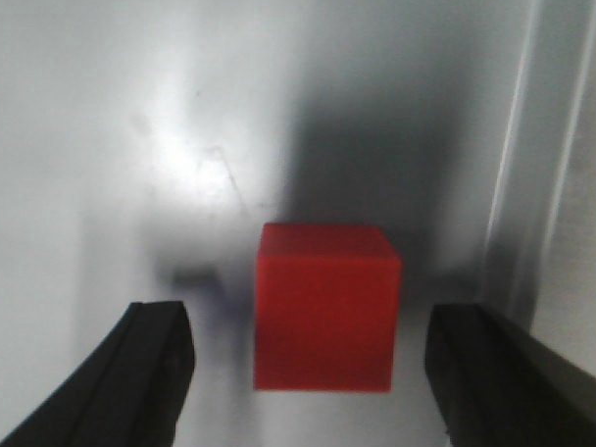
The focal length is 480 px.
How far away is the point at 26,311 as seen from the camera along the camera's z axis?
15.4 centimetres

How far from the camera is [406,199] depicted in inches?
5.68

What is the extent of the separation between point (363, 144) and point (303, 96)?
22 mm

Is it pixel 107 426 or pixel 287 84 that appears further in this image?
pixel 287 84

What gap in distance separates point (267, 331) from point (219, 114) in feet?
0.206

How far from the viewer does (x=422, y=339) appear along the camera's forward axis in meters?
0.154

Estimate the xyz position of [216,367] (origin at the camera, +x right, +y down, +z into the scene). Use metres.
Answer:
(-0.026, 0.046, 0.158)

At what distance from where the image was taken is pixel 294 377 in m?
0.122

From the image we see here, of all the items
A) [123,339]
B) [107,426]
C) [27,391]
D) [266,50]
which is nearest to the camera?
[107,426]

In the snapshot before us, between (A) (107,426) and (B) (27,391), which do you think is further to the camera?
(B) (27,391)

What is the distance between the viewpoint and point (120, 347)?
0.325 ft

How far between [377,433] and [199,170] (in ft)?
0.338

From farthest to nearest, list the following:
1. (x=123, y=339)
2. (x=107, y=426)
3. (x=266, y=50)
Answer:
(x=266, y=50) → (x=123, y=339) → (x=107, y=426)

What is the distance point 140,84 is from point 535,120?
11.2 centimetres

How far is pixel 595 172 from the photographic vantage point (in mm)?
140

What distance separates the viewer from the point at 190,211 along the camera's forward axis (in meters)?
0.146

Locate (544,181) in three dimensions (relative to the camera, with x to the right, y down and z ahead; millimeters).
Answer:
(72, -12, 143)

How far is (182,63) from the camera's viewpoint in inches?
5.34

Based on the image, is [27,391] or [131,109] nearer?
[131,109]

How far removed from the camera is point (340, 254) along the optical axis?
0.391 ft

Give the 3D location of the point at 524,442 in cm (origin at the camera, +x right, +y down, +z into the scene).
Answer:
(3.5, 3.4, 7.7)

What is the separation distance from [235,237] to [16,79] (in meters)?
0.076

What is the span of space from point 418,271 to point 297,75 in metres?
0.068
